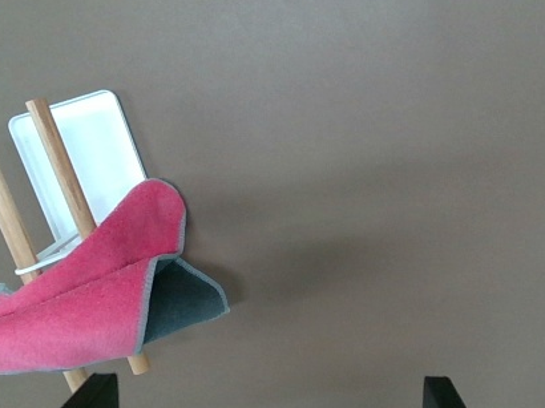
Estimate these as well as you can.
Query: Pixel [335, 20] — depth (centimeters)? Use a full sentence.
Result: The depth of pixel [335, 20] is 47.6 centimeters.
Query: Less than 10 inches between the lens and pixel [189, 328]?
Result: No.
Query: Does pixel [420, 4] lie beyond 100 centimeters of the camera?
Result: No.
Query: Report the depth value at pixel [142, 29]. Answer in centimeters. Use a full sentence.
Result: From where the picture was taken, pixel [142, 29] is about 48.3 centimeters away.
